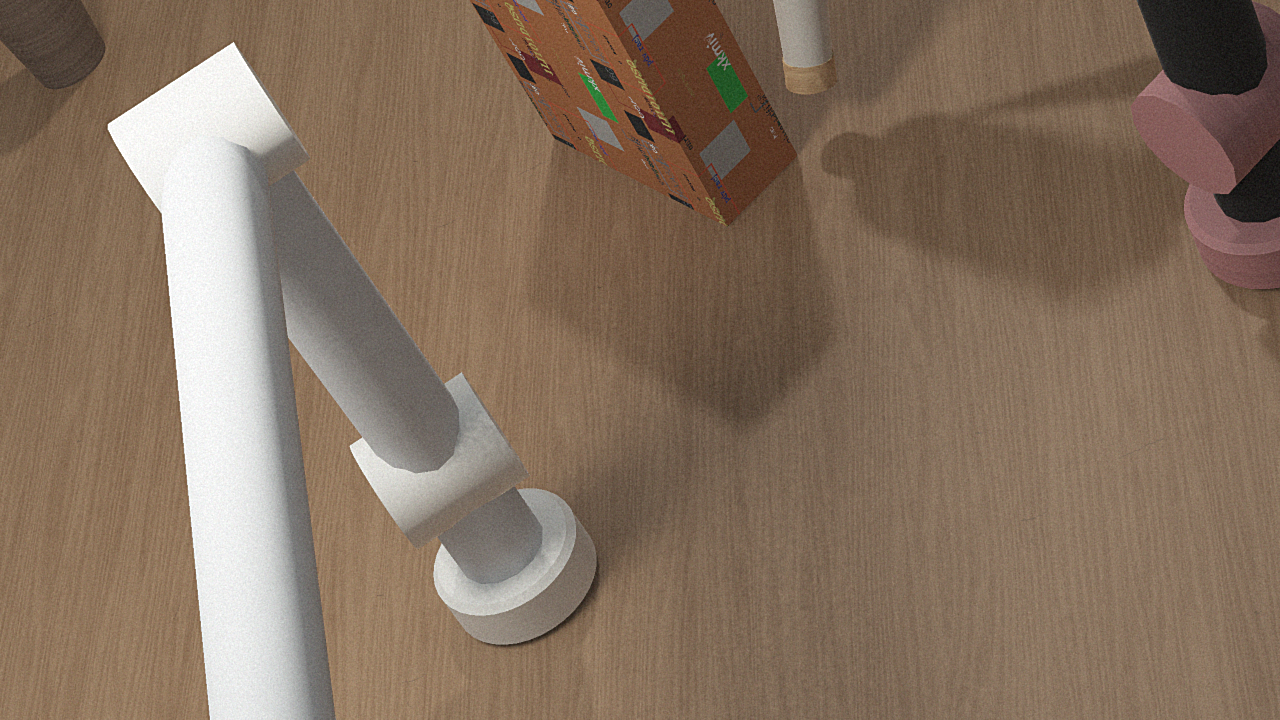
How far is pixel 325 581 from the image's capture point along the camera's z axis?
1829mm

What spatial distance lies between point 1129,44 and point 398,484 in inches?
20.01

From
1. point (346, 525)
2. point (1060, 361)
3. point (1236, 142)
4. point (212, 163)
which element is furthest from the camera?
point (346, 525)

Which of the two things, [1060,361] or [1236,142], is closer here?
[1236,142]

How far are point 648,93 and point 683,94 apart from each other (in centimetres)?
2.4

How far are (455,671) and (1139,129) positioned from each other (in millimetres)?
464

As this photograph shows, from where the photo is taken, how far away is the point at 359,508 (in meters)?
1.857

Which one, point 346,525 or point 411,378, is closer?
point 411,378

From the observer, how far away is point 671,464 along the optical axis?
5.833 ft

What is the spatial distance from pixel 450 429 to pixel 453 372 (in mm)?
250

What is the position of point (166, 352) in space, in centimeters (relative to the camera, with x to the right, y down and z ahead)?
(-29.6, -0.5, 202.2)

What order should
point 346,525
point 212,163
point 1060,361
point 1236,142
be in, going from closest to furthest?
point 212,163
point 1236,142
point 1060,361
point 346,525

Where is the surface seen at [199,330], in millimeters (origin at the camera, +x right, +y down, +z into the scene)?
(-191, -13, 1404)

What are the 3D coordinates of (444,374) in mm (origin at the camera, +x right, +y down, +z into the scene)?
(-115, 9, 1902)

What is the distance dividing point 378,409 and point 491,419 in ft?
0.240

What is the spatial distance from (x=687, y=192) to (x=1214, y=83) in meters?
0.392

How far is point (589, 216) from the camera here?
194.1 centimetres

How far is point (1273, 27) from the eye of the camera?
1.615 meters

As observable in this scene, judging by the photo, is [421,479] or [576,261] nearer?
[421,479]

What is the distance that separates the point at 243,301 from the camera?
1.412 metres

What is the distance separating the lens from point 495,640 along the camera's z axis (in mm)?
1735

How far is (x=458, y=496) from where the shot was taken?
5.459 feet

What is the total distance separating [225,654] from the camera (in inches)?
51.06
